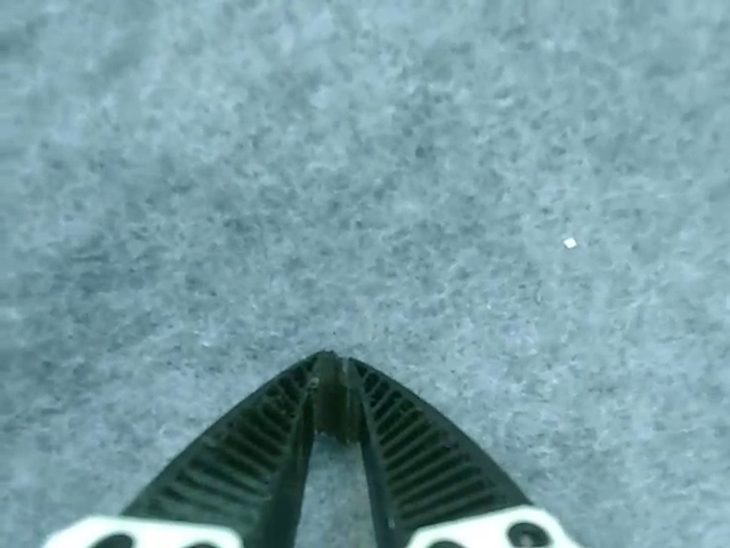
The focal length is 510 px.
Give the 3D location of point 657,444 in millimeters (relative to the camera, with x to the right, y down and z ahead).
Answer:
(67, 41, 124)

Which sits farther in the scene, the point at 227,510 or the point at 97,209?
the point at 97,209

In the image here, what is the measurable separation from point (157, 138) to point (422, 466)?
3.36 inches

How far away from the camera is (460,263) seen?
0.116 meters

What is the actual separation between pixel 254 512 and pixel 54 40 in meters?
0.103

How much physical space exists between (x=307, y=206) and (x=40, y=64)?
6.3 centimetres

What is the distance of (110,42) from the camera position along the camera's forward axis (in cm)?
10.8

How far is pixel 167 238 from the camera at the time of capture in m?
0.115

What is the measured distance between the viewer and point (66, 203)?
0.113 metres

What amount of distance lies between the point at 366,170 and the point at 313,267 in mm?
25

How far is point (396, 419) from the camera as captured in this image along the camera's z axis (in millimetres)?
100

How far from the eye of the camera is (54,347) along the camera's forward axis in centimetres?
12.0

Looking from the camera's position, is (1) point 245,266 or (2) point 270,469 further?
(1) point 245,266

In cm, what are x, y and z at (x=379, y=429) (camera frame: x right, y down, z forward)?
(0.0, 3.0, 9.8)

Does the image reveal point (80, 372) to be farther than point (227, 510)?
Yes

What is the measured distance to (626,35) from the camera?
0.350 feet

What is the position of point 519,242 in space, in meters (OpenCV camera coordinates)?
(0.031, -0.007, 0.115)

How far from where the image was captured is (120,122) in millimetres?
110

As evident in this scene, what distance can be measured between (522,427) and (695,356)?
0.043 meters

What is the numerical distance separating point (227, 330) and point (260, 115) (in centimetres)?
4.9

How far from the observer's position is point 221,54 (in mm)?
107
